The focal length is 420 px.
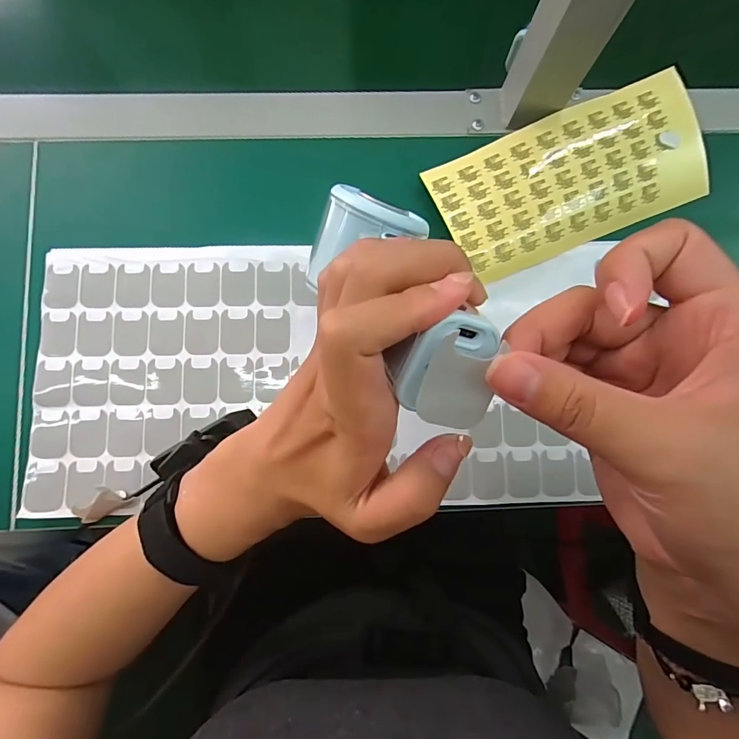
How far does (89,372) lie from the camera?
12.34 inches

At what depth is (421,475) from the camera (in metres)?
0.15

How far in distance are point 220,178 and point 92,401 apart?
205mm

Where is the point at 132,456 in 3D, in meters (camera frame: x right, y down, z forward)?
(-0.174, 0.064, 0.309)

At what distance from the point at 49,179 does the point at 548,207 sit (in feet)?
1.28

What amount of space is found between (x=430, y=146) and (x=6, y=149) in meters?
0.34

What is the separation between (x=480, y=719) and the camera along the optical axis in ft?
0.72

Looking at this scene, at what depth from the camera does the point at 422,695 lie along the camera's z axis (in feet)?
0.78

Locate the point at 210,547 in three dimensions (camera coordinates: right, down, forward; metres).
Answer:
(-0.080, 0.089, 0.211)

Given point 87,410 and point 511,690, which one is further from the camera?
point 87,410

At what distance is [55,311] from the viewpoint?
0.32 m

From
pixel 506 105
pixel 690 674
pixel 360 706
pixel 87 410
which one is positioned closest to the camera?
pixel 690 674

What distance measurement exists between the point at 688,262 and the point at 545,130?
0.25m

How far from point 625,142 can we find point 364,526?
35.2cm

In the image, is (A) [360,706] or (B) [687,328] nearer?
(B) [687,328]

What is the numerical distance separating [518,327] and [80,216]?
14.16 inches

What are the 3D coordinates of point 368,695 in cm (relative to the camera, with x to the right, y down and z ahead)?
(0.0, 18.5, 23.9)

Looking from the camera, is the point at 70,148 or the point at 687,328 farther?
the point at 70,148

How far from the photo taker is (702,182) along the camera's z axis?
1.118ft

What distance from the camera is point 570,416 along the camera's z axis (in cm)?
12.9

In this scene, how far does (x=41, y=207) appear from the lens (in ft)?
1.09

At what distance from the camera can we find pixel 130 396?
12.31 inches

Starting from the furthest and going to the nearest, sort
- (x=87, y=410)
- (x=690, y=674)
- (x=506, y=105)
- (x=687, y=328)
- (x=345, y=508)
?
1. (x=506, y=105)
2. (x=87, y=410)
3. (x=690, y=674)
4. (x=345, y=508)
5. (x=687, y=328)
